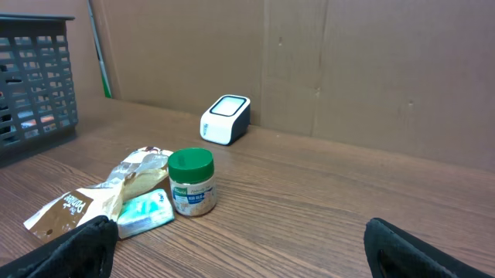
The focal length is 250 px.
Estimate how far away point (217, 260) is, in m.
0.304
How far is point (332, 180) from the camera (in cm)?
46.3
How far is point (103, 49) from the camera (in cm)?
97.6
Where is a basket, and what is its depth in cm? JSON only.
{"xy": [39, 111], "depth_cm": 53.7}
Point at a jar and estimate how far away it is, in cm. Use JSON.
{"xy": [191, 168], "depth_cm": 34.1}
